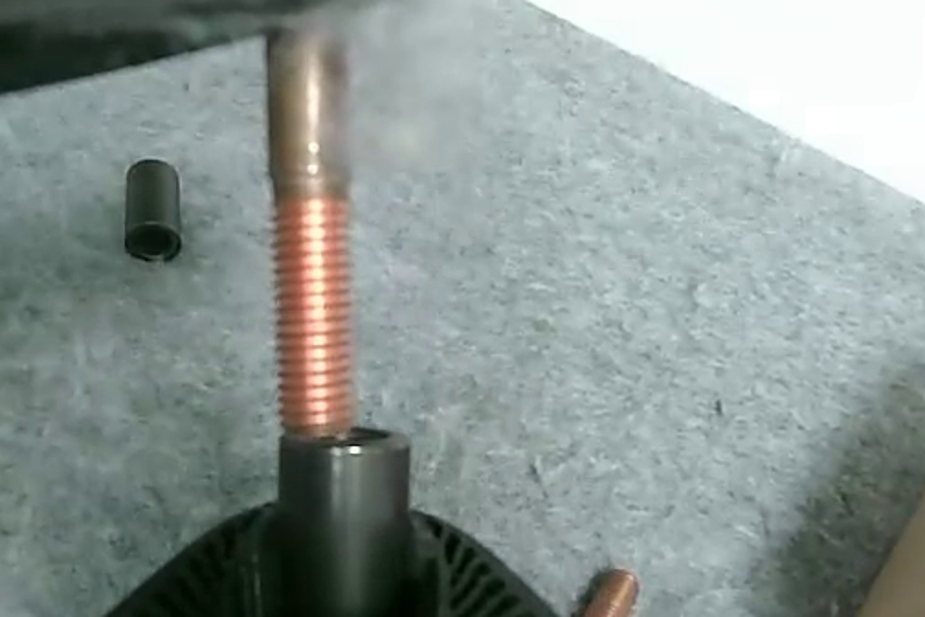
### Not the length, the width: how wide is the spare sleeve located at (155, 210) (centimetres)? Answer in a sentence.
The width across the spare sleeve located at (155, 210) works out to 1.7 cm.

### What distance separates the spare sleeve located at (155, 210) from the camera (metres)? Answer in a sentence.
In camera coordinates, the spare sleeve located at (155, 210) has a depth of 0.264 m.

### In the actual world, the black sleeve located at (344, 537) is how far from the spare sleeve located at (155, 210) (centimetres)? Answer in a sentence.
The distance of the black sleeve located at (344, 537) from the spare sleeve located at (155, 210) is about 18.1 cm.

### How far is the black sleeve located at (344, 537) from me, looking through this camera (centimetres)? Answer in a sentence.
The depth of the black sleeve located at (344, 537) is 11.3 cm.

